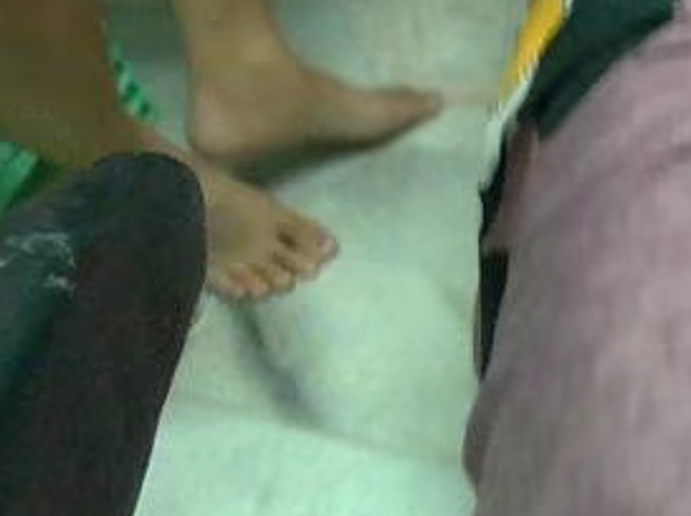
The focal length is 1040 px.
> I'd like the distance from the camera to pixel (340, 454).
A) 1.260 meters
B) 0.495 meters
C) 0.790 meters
C)
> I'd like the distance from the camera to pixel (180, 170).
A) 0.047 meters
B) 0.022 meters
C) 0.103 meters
C)
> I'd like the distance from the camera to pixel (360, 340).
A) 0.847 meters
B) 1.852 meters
A)
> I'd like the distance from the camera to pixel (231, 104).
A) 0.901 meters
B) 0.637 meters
A)
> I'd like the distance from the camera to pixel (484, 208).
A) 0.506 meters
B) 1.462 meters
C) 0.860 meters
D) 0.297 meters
A)
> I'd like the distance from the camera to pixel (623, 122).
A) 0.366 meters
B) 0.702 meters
A)
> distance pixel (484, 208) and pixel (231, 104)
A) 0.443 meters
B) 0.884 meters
A)
